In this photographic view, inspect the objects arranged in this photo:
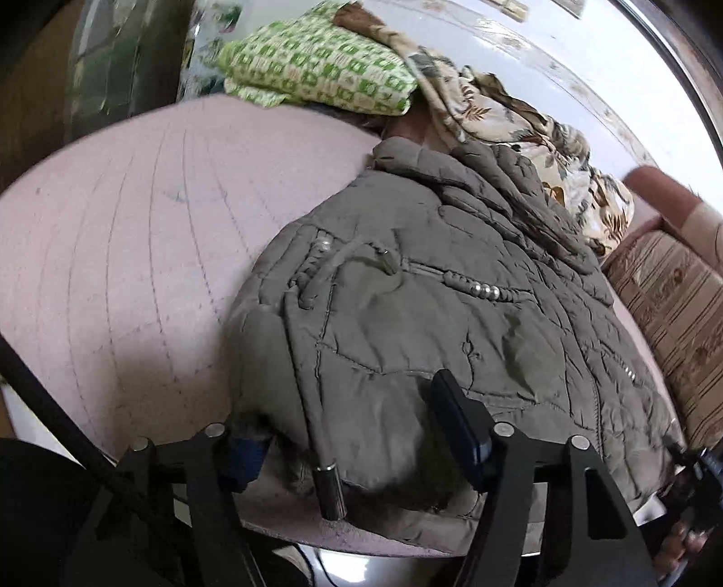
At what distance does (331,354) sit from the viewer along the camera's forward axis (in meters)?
0.10

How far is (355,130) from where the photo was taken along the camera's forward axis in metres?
0.59

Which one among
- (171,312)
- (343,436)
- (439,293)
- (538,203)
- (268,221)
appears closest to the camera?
(343,436)

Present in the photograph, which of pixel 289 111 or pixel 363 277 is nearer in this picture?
pixel 363 277

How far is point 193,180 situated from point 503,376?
0.31m

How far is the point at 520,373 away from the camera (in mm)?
145

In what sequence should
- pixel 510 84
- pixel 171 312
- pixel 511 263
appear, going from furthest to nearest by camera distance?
1. pixel 510 84
2. pixel 511 263
3. pixel 171 312

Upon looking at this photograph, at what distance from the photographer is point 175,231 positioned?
167 mm

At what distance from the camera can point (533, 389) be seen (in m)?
0.14

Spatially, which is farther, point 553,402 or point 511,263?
point 511,263

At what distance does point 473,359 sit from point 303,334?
99 millimetres

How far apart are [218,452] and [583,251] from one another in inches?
20.34

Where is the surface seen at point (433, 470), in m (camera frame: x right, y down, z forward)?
(0.025, 0.061, 0.080)

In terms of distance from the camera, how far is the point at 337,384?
0.10 m

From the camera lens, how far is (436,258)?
0.659ft

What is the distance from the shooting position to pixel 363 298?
0.456 ft

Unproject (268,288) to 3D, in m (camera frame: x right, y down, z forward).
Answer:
(-0.040, -0.002, 0.117)

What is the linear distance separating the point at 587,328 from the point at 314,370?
0.985 feet

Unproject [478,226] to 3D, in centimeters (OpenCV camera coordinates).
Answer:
(13.3, -7.7, 29.3)

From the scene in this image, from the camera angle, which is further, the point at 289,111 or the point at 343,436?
the point at 289,111

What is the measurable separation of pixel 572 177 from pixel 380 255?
0.81 meters

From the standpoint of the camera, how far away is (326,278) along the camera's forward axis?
0.13 m

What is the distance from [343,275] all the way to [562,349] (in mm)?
179
